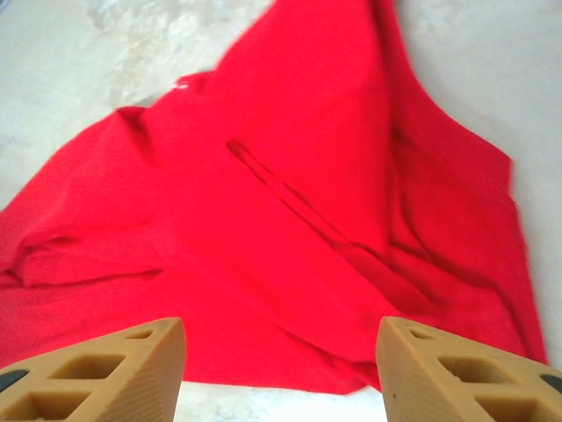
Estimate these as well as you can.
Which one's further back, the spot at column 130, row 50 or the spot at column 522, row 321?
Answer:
The spot at column 130, row 50.
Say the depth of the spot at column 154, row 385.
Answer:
Roughly 0.074 meters.
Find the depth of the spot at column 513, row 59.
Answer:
Roughly 0.176 meters.
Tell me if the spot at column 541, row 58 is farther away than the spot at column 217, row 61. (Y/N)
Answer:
N.
